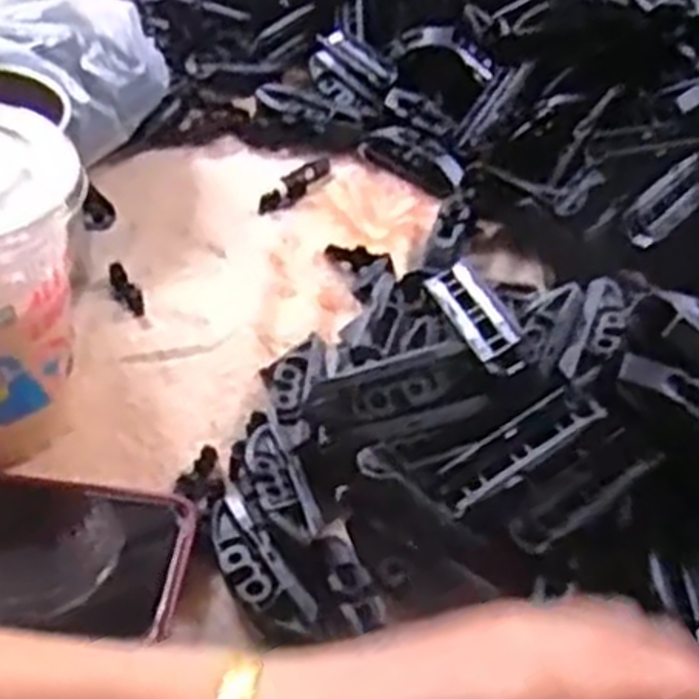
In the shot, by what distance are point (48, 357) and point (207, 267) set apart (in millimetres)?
144

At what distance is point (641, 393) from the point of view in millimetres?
399

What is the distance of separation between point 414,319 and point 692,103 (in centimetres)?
19.8

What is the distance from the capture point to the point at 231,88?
0.650 meters

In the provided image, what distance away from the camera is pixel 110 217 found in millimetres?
540

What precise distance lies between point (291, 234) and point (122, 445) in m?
0.171

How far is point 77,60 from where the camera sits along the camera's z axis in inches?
21.65

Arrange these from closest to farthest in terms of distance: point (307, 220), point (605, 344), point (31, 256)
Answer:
point (31, 256) < point (605, 344) < point (307, 220)

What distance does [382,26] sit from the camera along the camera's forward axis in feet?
2.251

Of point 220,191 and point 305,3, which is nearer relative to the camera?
point 220,191

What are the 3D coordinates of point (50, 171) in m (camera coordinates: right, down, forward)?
(-0.104, -0.061, 0.377)

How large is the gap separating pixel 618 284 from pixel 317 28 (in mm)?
332

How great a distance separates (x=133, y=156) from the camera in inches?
24.02

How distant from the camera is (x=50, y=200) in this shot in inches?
14.43

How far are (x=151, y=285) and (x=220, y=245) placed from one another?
4.8cm

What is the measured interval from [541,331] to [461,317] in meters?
0.033

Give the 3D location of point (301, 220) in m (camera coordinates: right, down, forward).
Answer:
(-0.026, -0.069, 0.572)

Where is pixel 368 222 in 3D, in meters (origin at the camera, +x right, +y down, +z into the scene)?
(0.011, -0.068, 0.571)

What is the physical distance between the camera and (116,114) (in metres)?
0.557

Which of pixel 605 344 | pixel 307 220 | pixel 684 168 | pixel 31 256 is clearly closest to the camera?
pixel 31 256

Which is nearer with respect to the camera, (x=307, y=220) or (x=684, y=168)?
(x=684, y=168)

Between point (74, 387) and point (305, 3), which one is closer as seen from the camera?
point (74, 387)

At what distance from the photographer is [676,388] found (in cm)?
39.4
